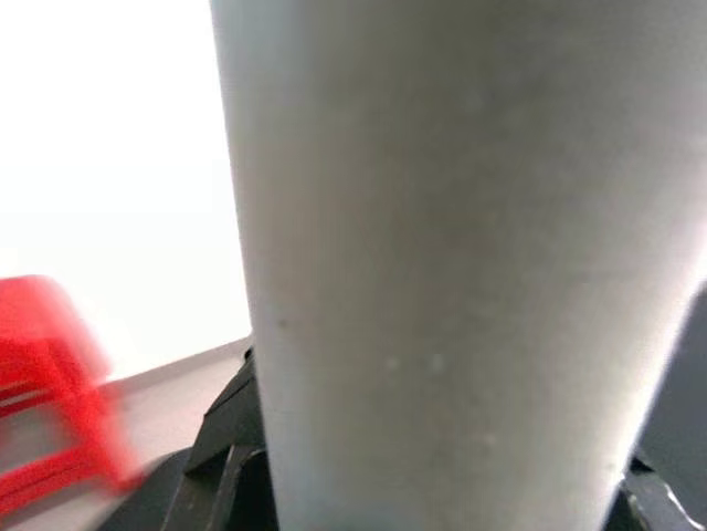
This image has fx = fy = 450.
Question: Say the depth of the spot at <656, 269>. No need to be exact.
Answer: 4 cm

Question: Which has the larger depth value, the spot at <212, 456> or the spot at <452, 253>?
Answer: The spot at <212, 456>

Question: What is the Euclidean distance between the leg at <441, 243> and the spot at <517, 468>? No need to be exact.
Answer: 3 cm

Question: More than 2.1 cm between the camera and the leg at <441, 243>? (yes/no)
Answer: Yes

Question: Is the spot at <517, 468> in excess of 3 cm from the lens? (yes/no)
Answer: Yes

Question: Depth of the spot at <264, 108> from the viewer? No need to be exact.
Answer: 4 cm

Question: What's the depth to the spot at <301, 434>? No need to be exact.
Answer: 6 cm

